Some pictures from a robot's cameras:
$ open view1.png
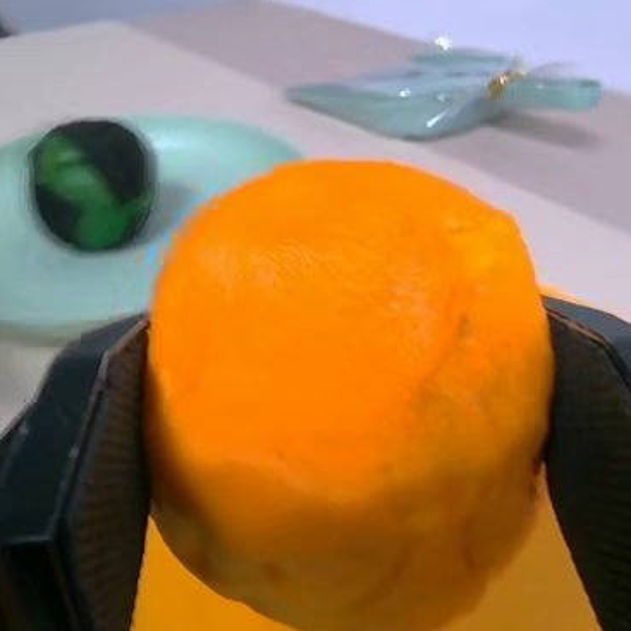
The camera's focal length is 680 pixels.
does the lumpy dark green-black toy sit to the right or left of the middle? left
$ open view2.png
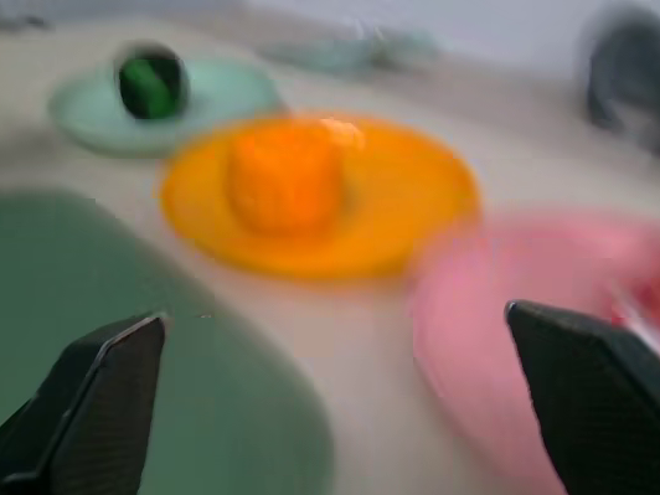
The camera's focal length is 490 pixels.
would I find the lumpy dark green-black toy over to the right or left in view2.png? left
